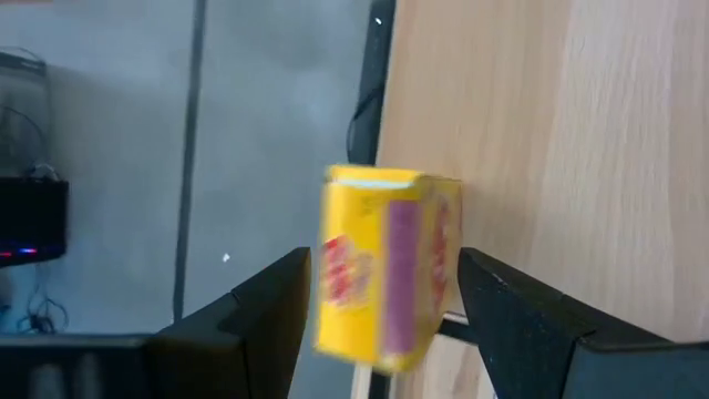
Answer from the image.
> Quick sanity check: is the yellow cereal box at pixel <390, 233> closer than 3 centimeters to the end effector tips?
Yep
